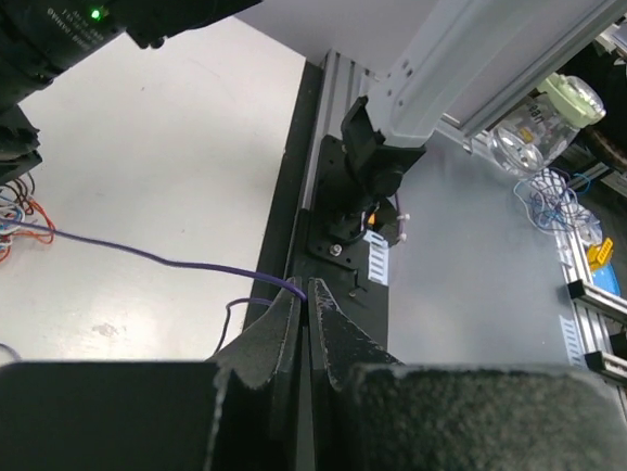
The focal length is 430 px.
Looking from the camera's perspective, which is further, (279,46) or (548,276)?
(548,276)

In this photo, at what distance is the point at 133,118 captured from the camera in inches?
18.15

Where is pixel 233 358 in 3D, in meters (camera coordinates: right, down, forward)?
(-0.015, 0.023, 0.079)

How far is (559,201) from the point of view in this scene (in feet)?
2.761

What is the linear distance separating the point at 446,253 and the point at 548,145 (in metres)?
0.345

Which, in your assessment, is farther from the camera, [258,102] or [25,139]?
[258,102]

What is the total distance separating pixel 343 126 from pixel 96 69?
28.1cm

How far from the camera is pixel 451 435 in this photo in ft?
0.099

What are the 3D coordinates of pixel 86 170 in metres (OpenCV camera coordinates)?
(-0.219, -0.062, 0.406)

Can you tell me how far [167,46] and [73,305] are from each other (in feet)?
1.160

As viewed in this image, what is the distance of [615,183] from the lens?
284.6 centimetres

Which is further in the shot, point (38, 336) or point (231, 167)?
point (231, 167)

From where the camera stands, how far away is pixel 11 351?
311mm

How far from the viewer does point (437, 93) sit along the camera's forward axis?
0.363 meters

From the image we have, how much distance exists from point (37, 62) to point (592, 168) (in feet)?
7.066

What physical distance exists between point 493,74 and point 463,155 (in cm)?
14.2

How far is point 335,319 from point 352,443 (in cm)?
6.6

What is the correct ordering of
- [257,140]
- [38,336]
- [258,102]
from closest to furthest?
[38,336]
[257,140]
[258,102]

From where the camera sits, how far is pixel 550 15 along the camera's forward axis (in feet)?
2.082

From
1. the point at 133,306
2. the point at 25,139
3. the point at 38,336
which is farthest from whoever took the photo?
the point at 133,306

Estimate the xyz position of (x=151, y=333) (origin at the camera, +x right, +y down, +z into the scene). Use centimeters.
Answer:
(-14.1, 8.5, 36.6)

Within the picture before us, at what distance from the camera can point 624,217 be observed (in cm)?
313.5

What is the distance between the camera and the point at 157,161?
1.478 ft
